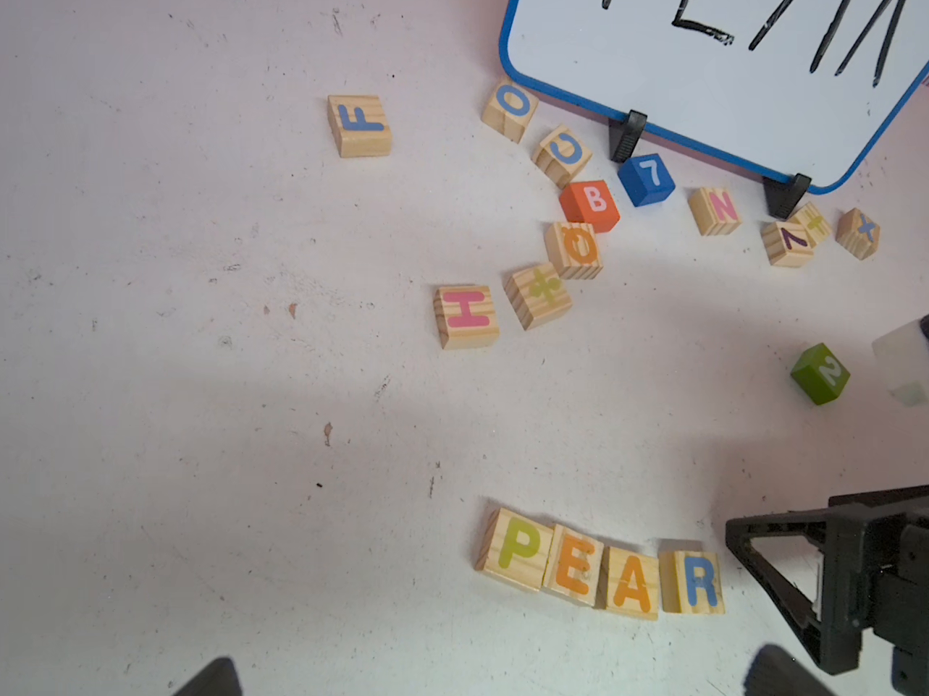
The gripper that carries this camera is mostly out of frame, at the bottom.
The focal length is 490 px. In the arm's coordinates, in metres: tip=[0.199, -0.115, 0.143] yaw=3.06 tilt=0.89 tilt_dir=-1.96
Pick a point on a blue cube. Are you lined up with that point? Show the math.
Blue cube: at (648, 185)
Spot straight below the gripper: (368, 644)
Offset right in the image ≈ 0.170 m
Offset up in the image ≈ 0.271 m
Image right, in the arm's axes = (cos(yaw), sin(yaw)) = (cos(3.06), sin(3.06)) = (-0.997, 0.082)
Image up, in the arm's axes = (-sin(yaw), cos(yaw)) = (-0.082, -0.997)
Move = offset right × image right + offset up × image up = 0.170 × (-0.997, 0.082) + 0.271 × (-0.082, -0.997) = (-0.192, -0.256) m
Target = tip + move = (0.199, -0.115) + (-0.192, -0.256) = (0.007, -0.371) m
Distance to move = √((-0.192)² + (-0.256)²) = 0.320 m
Lined up (within 0.02 m)? 0.320 ≥ 0.02, so no
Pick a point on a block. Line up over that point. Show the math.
Block: at (358, 121)
Spot straight below the gripper: (368, 644)
Offset right in the image ≈ -0.027 m
Offset up in the image ≈ 0.256 m
Image right, in the arm's axes = (cos(yaw), sin(yaw)) = (cos(3.06), sin(3.06)) = (-0.997, 0.082)
Image up, in the arm's axes = (-sin(yaw), cos(yaw)) = (-0.082, -0.997)
Move = offset right × image right + offset up × image up = -0.027 × (-0.997, 0.082) + 0.256 × (-0.082, -0.997) = (0.006, -0.257) m
Target = tip + move = (0.199, -0.115) + (0.006, -0.257) = (0.205, -0.372) m
Distance to move = √(0.006² + (-0.257)²) = 0.257 m
Lined up to begin with (within 0.02 m)? 0.257 ≥ 0.02, so no
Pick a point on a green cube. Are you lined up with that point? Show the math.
Green cube: at (817, 372)
Spot straight below the gripper: (368, 644)
Offset right in the image ≈ 0.293 m
Offset up in the image ≈ 0.156 m
Image right, in the arm's axes = (cos(yaw), sin(yaw)) = (cos(3.06), sin(3.06)) = (-0.997, 0.082)
Image up, in the arm's axes = (-sin(yaw), cos(yaw)) = (-0.082, -0.997)
Move = offset right × image right + offset up × image up = 0.293 × (-0.997, 0.082) + 0.156 × (-0.082, -0.997) = (-0.305, -0.132) m
Target = tip + move = (0.199, -0.115) + (-0.305, -0.132) = (-0.106, -0.247) m
Distance to move = √((-0.305)² + (-0.132)²) = 0.332 m
Lined up (within 0.02 m)? 0.332 ≥ 0.02, so no
